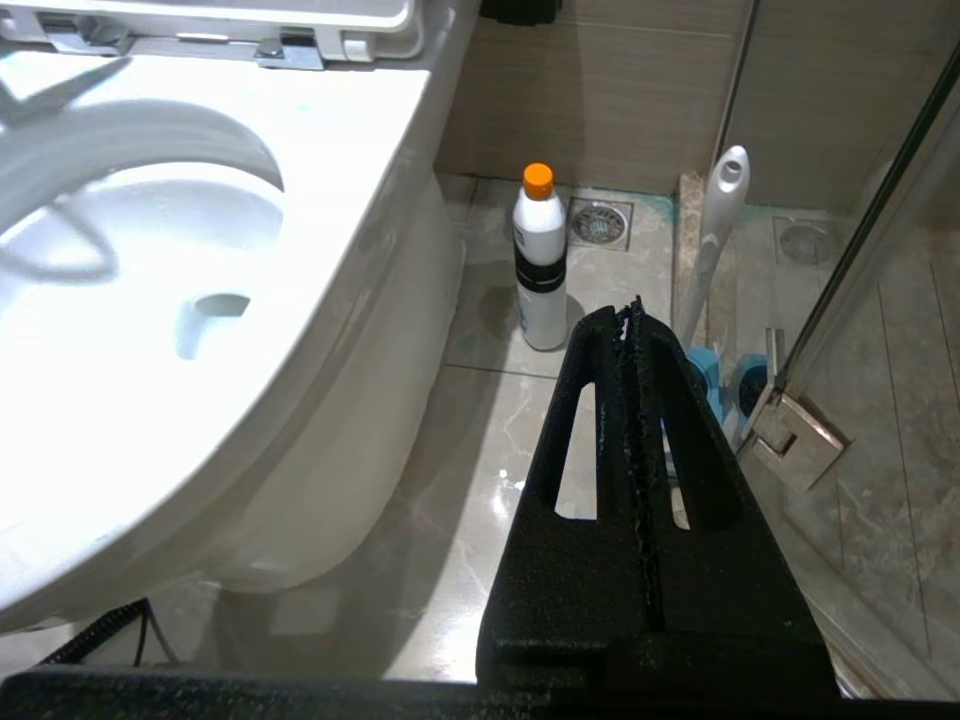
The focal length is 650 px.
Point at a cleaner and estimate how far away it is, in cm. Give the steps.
Pixel: (540, 263)
Endpoints: (514, 258), (566, 256)
Size in pixels = √((566 - 514)² + (258 - 256)²) = 52 px
True size ≈ 6.1 cm
Depth = focal length · true size / size in pixels = 650 · 6.1 / 52 = 76.2 cm
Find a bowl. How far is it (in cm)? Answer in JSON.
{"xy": [95, 329], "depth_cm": 59.3}
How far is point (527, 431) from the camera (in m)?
0.83
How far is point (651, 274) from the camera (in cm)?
97.3
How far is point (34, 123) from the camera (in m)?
0.53
